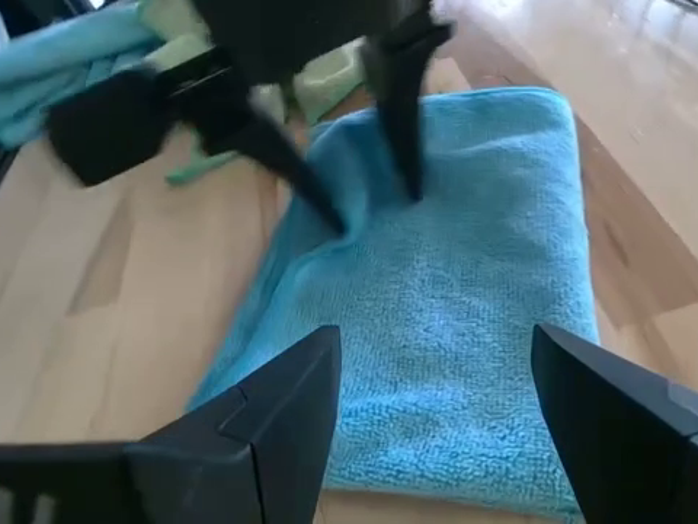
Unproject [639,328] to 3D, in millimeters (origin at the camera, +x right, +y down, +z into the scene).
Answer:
(109, 25, 166)

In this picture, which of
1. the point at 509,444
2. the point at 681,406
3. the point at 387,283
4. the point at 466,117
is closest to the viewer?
the point at 681,406

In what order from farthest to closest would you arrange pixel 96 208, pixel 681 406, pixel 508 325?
pixel 96 208 → pixel 508 325 → pixel 681 406

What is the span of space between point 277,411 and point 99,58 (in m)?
0.46

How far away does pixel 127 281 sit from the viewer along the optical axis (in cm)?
27.2

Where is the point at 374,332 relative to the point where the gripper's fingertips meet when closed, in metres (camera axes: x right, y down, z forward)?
(-0.011, 0.009, 0.082)

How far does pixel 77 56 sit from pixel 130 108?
318mm

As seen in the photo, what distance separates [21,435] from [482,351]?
0.21 m

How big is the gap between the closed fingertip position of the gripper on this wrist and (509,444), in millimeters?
64

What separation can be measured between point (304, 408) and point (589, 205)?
0.598ft

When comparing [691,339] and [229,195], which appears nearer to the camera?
[691,339]

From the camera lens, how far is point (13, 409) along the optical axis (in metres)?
0.24

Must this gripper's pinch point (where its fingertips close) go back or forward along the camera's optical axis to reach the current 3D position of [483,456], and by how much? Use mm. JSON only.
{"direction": "forward", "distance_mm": 38}

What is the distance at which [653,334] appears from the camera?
0.16 m

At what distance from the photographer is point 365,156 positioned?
0.800 feet

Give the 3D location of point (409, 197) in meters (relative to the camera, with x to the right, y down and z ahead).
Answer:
(0.029, -0.031, 0.225)

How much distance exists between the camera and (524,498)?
0.14 metres

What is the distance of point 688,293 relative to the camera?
16.8 cm

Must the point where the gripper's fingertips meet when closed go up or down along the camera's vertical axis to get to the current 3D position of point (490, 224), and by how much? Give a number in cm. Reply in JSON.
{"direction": "up", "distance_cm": 3.5}

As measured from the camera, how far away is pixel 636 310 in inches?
6.71

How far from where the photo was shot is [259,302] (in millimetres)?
226

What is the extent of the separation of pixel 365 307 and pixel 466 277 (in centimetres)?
4.4

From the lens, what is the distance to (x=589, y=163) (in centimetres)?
22.3

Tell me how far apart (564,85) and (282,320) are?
211 mm

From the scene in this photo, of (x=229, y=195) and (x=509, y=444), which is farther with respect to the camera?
(x=229, y=195)

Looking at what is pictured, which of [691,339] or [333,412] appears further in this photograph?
[691,339]

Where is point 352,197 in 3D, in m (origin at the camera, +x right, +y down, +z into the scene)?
(0.002, -0.031, 0.230)
